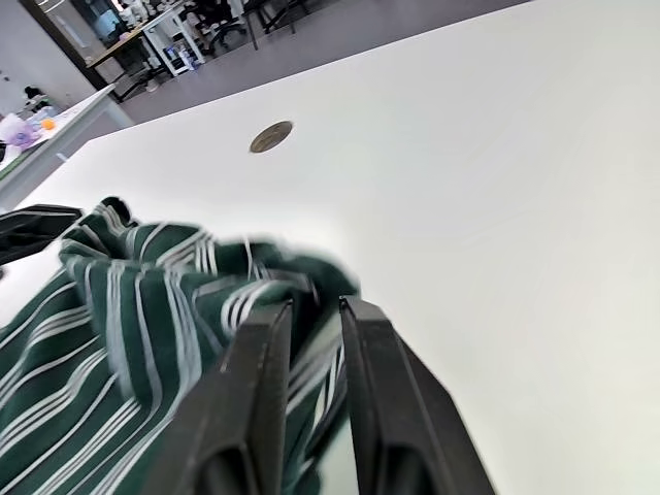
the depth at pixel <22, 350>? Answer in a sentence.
It's about 21.6 centimetres away.
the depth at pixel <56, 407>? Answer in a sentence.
It's about 19.5 centimetres away.
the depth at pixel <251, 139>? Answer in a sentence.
It's about 39.8 centimetres away.
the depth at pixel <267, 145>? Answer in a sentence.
It's about 36.7 centimetres away.
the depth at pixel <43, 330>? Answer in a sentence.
It's about 21.4 centimetres away.
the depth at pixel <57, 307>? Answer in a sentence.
It's about 22.2 centimetres away.
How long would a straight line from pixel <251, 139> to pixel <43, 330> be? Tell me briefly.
approx 29.2 centimetres
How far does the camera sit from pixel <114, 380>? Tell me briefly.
Looks like 19.5 centimetres.
